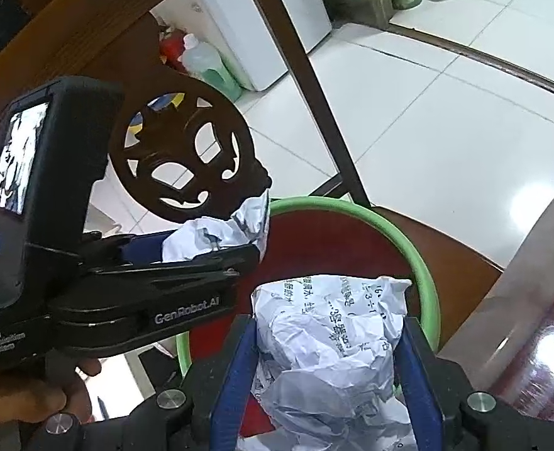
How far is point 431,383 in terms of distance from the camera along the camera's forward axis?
80mm

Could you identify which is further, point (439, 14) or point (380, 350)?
point (439, 14)

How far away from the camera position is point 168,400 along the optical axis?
0.080 meters

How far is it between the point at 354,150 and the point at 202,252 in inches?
42.65

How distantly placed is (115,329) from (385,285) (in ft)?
0.314

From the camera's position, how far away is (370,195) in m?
1.129

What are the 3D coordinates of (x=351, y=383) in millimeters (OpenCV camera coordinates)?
(20, 45, 103)

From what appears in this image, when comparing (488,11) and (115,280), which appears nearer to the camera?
(115,280)

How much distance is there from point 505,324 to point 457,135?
1067mm

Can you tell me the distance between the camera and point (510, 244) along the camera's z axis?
34.69 inches

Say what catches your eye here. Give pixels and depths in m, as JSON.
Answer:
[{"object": "bin", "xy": [422, 279], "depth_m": 0.286}]

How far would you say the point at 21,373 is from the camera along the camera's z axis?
0.109 m

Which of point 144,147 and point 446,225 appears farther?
point 446,225

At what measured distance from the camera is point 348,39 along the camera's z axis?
1.540 meters

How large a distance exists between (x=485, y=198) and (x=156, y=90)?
918 mm

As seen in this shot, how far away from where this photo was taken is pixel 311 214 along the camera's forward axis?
1.240 feet

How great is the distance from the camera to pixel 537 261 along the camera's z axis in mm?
200

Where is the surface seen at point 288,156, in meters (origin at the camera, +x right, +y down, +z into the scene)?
(0.037, -0.238, 1.331)
